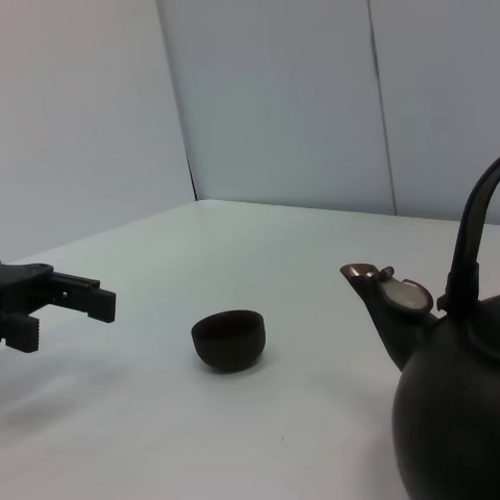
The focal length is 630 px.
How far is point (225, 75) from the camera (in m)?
0.890
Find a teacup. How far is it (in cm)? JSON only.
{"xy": [228, 338], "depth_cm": 42.3}
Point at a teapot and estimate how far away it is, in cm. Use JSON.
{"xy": [457, 418], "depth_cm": 20.6}
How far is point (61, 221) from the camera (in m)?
0.911
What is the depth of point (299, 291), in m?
0.552
